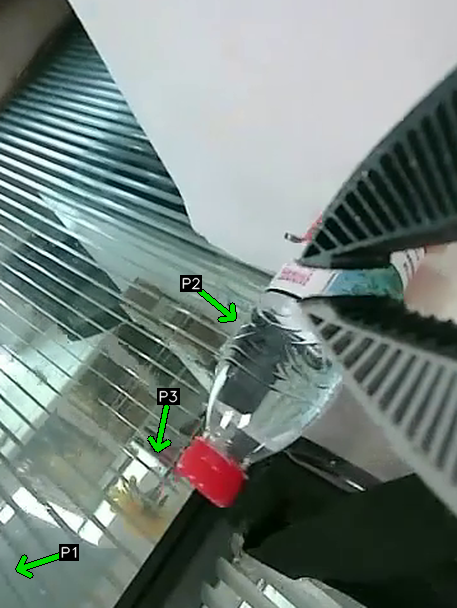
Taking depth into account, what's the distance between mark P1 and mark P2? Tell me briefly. Roughly 375 millimeters in a straight line.
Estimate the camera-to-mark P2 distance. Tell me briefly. 729 millimeters or so.
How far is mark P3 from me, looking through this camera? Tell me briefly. I'd estimate 684 millimeters.
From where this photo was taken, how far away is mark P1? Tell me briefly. Roughly 657 millimeters from the viewpoint.
